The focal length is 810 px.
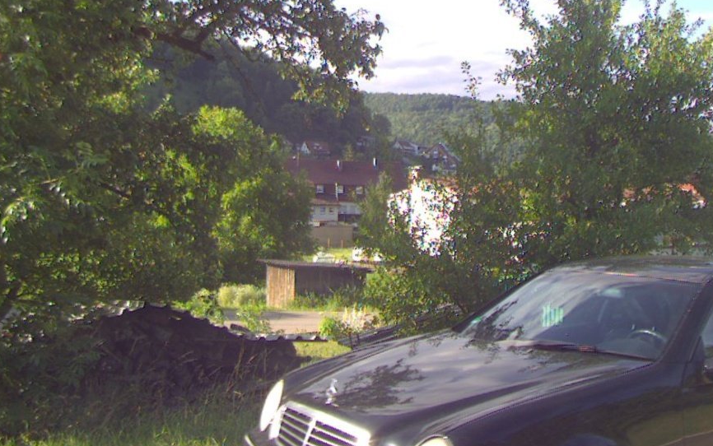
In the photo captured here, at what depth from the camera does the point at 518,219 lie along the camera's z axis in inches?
442

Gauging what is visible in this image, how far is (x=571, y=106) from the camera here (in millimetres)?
9595

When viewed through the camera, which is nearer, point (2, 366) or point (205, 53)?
point (2, 366)

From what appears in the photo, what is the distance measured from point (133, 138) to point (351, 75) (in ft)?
15.3

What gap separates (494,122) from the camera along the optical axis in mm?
9005

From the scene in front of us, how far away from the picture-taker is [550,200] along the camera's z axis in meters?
10.6

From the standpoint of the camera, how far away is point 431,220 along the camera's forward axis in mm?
10781

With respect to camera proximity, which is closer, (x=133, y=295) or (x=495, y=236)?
(x=133, y=295)

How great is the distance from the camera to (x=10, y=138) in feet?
19.4

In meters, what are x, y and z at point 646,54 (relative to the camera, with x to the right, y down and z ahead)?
(3.85, -2.14, 10.84)

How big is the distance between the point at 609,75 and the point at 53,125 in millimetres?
6617

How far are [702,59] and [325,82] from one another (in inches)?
184

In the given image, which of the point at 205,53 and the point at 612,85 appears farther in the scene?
the point at 205,53

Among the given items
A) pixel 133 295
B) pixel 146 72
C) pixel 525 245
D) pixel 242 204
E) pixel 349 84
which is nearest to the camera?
pixel 133 295

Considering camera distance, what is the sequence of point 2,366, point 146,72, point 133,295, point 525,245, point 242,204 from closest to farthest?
point 2,366 → point 133,295 → point 525,245 → point 146,72 → point 242,204

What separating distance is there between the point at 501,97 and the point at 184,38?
4160 millimetres

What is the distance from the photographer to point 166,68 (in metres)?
11.1

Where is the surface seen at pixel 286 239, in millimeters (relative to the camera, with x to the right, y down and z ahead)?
(-3319, 777, 38529)

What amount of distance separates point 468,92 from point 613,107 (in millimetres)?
1904

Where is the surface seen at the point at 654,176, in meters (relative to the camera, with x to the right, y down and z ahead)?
(3.90, -0.58, 10.66)

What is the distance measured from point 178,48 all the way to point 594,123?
225 inches

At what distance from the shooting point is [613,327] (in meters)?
4.45

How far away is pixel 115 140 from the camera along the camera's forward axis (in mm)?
6624
